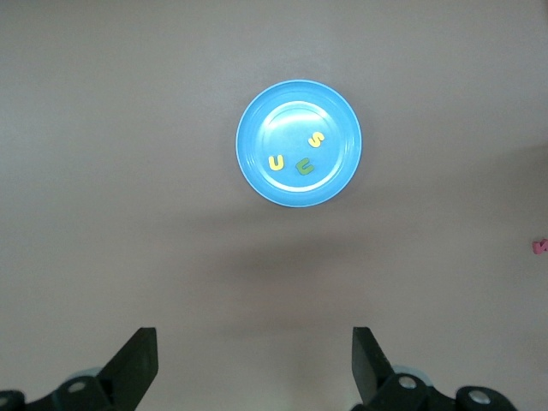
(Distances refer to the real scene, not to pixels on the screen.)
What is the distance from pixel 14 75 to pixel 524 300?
95.0 cm

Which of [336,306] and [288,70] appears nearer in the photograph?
[288,70]

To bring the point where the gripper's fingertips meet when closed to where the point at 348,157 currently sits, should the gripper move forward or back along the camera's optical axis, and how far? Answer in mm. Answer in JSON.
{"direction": "forward", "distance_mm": 366}

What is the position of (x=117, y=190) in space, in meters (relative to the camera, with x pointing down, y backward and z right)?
(-0.032, -0.563, -0.271)

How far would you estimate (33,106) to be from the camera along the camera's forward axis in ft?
1.759

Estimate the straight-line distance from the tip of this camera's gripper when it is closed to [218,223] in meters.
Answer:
0.420

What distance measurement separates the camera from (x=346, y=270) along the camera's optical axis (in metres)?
0.588

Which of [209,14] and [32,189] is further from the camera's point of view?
[32,189]

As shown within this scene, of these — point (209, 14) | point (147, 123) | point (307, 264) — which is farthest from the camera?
point (307, 264)

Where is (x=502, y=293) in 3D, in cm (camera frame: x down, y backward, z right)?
(15.2, -59.5, 40.8)

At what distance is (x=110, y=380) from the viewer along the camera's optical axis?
0.372 feet

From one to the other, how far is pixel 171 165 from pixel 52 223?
9.45 inches

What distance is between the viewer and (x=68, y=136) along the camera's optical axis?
0.545 m

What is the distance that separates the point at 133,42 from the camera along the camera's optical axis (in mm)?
514

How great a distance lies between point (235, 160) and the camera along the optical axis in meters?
0.551

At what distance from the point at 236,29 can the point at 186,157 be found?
21.6cm

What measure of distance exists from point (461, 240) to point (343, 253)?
20.7 cm

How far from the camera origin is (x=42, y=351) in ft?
2.067

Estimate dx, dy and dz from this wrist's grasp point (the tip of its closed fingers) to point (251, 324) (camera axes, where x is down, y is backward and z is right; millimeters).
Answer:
(152, -448, -37)

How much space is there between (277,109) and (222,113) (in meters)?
0.090

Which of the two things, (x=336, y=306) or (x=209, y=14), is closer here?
(x=209, y=14)

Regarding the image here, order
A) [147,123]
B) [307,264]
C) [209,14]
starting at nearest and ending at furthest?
[209,14] → [147,123] → [307,264]

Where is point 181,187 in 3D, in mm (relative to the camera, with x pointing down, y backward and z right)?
(-36, -561, -162)

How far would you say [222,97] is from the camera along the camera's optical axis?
0.530m

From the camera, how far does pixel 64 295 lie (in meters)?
0.605

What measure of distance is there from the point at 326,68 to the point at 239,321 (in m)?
0.462

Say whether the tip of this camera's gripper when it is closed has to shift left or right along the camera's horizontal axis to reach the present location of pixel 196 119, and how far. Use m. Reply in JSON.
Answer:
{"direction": "left", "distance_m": 0.120}
